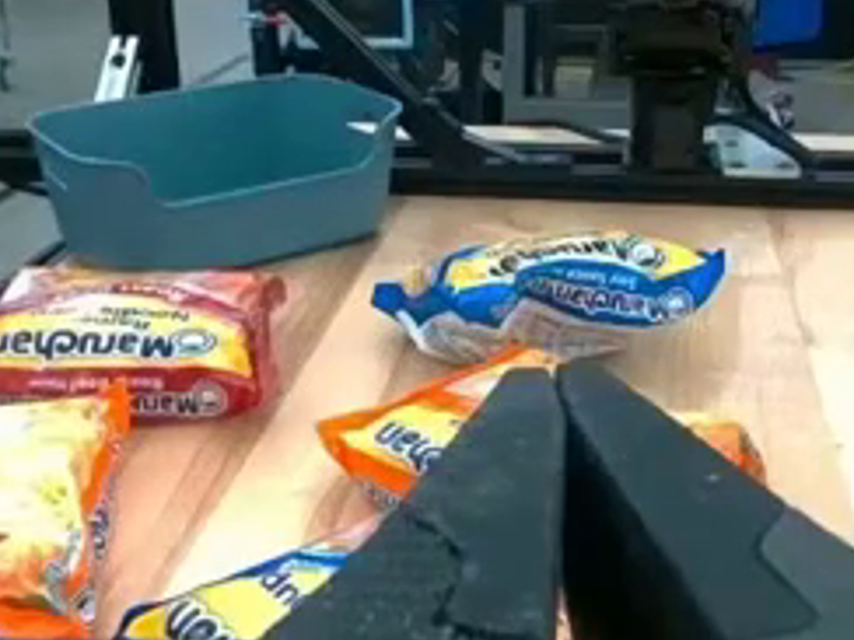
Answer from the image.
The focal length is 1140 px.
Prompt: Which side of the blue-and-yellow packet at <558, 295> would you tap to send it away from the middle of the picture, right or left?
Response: Left.

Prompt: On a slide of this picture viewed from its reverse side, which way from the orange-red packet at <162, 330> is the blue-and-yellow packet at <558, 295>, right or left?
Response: Left.

